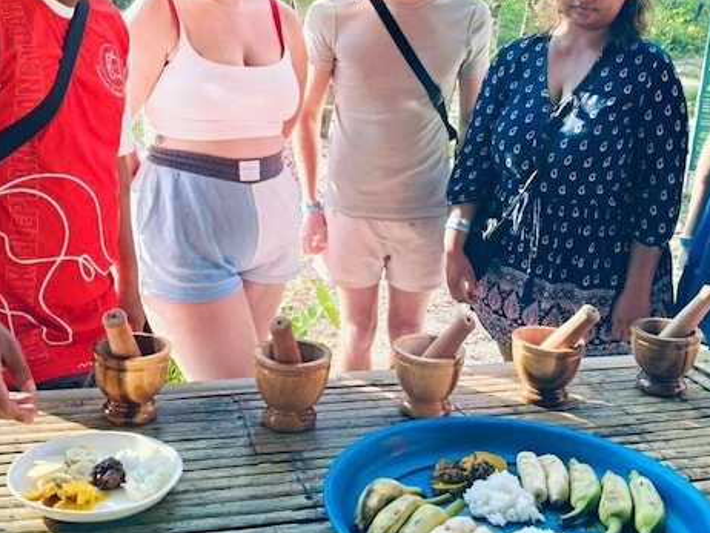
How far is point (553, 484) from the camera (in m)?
1.41
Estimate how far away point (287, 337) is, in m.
1.51
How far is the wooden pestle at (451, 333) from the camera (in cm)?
157.5
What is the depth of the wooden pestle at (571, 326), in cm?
165.5
